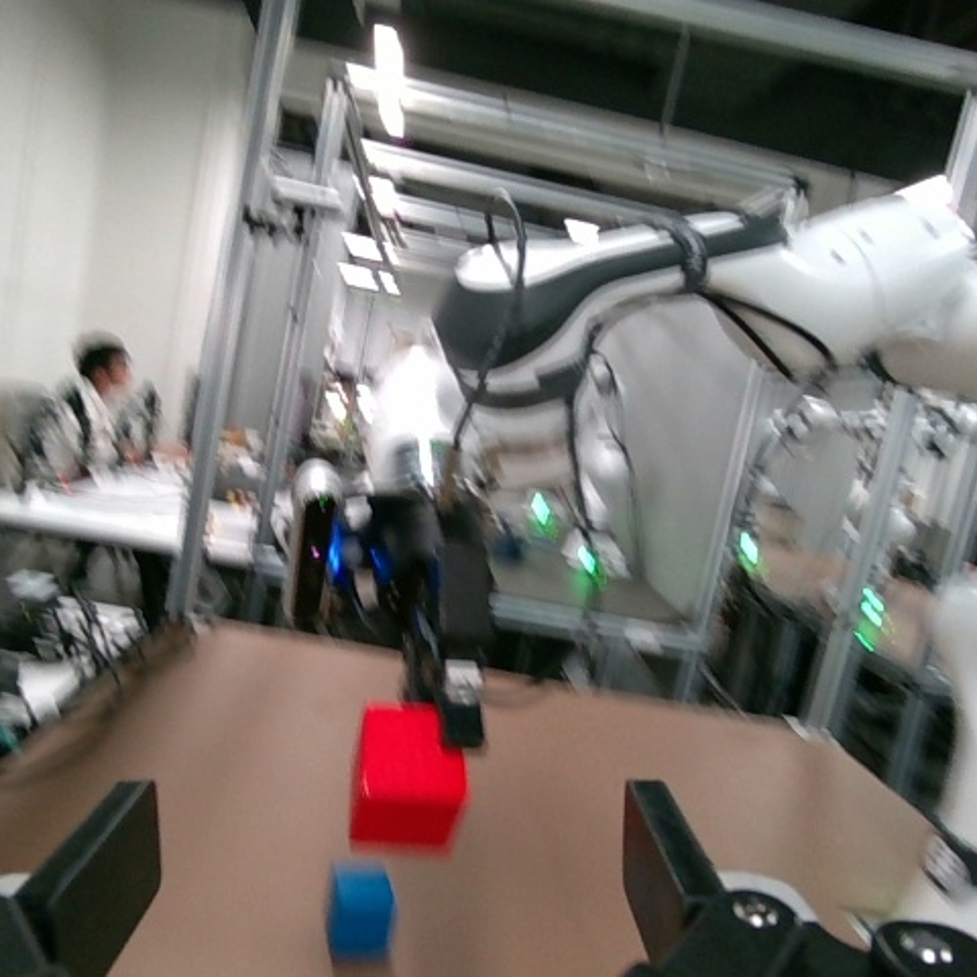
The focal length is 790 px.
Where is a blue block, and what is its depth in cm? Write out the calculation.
Position in the image: (363, 906)
Edges: (328, 910), (393, 910)
Apparent size = 393 - 328 = 65 px
Real size ≈ 5.4 cm
Distance from the camera = focal length · real size / apparent size = 790 · 5.4 / 65 = 65.6 cm
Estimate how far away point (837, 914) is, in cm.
85.8
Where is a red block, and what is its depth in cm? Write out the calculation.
Position in the image: (408, 782)
Edges: (355, 772), (465, 778)
Apparent size = √((465 - 355)² + (778 - 772)²) = 110 px
Real size ≈ 6.3 cm
Distance from the camera = focal length · real size / apparent size = 790 · 6.3 / 110 = 45.2 cm
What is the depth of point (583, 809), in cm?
99.3
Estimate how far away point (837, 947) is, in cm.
10.4
